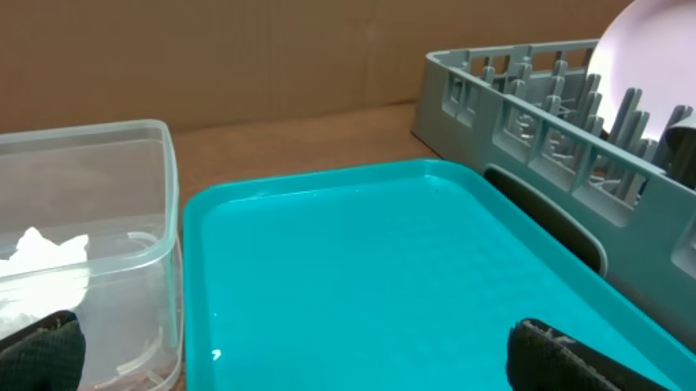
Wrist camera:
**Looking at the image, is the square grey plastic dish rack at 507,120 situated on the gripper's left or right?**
right

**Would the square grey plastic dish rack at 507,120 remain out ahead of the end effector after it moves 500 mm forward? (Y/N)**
N

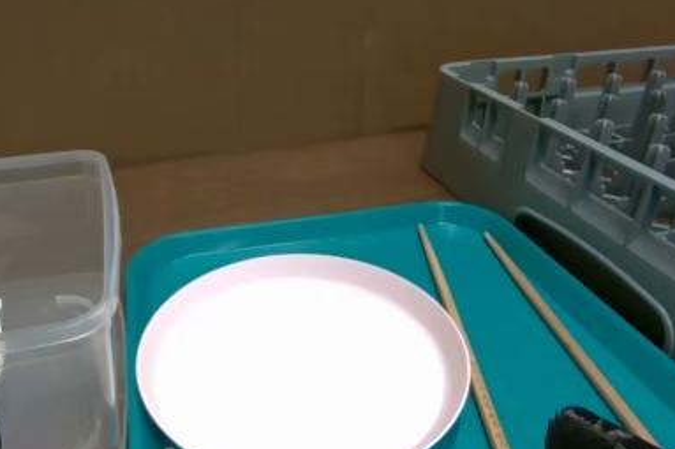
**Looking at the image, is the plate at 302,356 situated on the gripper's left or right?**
right

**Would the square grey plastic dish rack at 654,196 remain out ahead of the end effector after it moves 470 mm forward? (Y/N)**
N

